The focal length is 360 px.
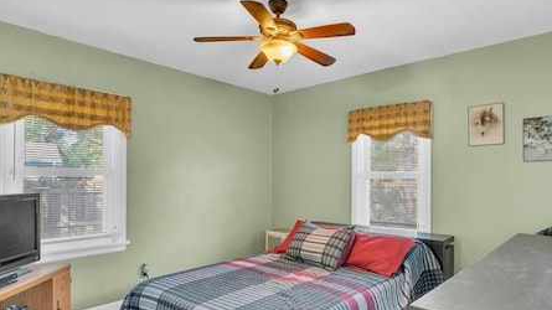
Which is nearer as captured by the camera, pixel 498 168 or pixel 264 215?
pixel 498 168

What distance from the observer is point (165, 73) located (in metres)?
3.89

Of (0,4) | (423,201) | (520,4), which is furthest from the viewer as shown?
(423,201)

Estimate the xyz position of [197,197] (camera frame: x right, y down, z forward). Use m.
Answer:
(-0.85, 0.49, 4.06)

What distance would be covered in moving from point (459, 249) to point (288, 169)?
230 cm

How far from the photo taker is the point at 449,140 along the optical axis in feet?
10.4

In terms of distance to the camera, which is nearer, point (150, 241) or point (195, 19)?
point (195, 19)

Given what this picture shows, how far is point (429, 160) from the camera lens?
330cm

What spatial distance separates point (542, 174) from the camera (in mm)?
2608

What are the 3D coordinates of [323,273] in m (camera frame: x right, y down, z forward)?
(0.37, 0.92, 2.67)

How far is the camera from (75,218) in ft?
10.9

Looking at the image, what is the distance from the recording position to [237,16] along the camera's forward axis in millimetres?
2674

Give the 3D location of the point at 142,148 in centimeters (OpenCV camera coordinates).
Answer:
(-130, -6, 368)

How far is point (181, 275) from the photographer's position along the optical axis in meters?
2.63

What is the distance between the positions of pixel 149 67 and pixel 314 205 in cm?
232

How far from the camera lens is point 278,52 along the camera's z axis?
93.5 inches

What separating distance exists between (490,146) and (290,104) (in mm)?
2467

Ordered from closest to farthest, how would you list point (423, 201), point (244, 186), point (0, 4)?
point (0, 4), point (423, 201), point (244, 186)

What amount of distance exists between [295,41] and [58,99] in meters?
2.08

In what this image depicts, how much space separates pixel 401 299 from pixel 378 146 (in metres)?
1.76

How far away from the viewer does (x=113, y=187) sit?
3.51 metres

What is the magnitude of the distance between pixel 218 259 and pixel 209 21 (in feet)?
8.71

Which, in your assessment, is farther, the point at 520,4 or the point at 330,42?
the point at 330,42
